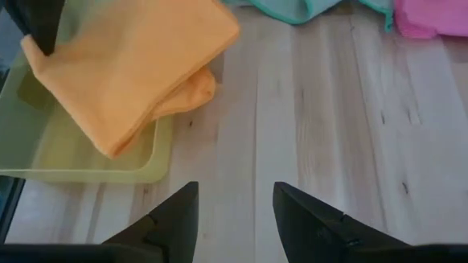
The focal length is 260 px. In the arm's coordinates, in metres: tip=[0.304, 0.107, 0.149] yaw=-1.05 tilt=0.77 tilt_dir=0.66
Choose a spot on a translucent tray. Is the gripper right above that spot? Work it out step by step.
Translucent tray: pixel (74, 153)
Spot straight below the gripper: (245, 230)
Offset right in the image: about -0.203 m
Offset up in the image: about 0.092 m
Image right, in the arm's axes = (cos(yaw), sin(yaw)) = (cos(-1.05), sin(-1.05)) = (0.498, -0.867)
Image up, in the arm's axes = (-sin(yaw), cos(yaw)) = (0.867, 0.498)
Move = offset right * image right + offset up * image up = -0.203 * (0.498, -0.867) + 0.092 * (0.867, 0.498) = (-0.021, 0.222) m
Target = tip + move = (0.304, 0.107) + (-0.021, 0.222) = (0.283, 0.329) m
Distance to move = sqrt((-0.021)^2 + 0.222^2) = 0.223 m
Lined up (within 0.02 m)? 0.223 >= 0.02, so no
